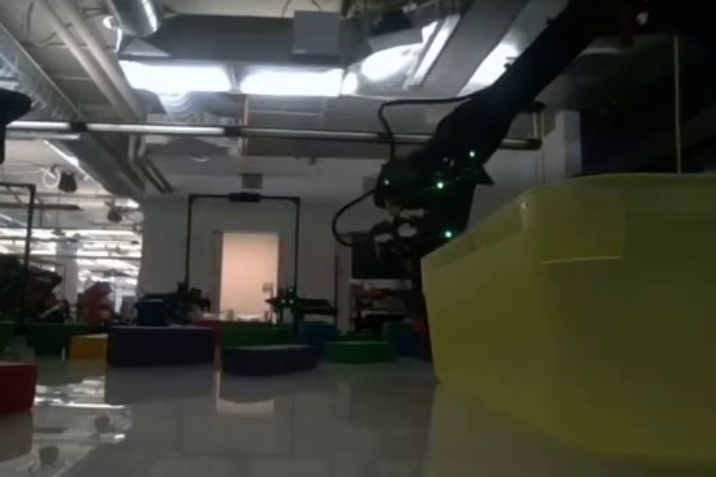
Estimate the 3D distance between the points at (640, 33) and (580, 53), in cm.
5.8
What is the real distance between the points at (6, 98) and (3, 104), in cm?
0.5
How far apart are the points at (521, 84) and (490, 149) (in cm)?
8.5
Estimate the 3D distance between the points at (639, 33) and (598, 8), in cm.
6.1
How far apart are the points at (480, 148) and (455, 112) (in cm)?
5.4
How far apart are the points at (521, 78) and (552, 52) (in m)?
0.039
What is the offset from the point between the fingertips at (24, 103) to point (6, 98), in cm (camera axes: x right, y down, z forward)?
-0.9, -0.1, -0.6
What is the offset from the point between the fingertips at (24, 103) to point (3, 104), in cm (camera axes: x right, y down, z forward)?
-1.1, 0.3, -0.6
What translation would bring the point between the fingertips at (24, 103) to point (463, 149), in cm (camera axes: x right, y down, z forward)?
40.5, -2.3, 24.7
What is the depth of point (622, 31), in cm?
54.9
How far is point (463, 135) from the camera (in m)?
0.615
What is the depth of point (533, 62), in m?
0.575
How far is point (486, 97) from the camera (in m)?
0.612
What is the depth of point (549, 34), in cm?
56.5
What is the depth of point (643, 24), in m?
0.544
